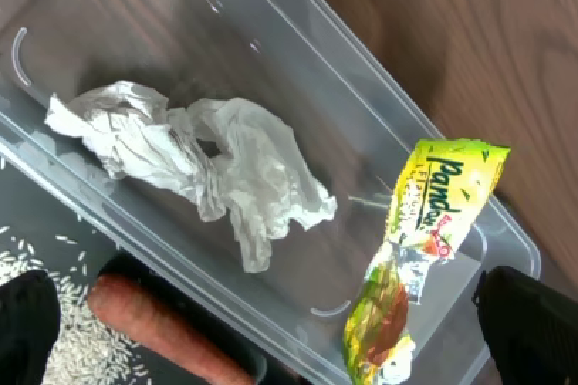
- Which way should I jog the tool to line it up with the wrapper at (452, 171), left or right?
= right
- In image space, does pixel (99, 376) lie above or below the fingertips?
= below
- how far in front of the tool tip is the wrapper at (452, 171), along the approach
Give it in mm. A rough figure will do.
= 128
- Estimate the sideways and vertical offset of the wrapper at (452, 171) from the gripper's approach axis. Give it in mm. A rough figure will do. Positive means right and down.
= [94, 48]
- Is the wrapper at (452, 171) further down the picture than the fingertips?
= no
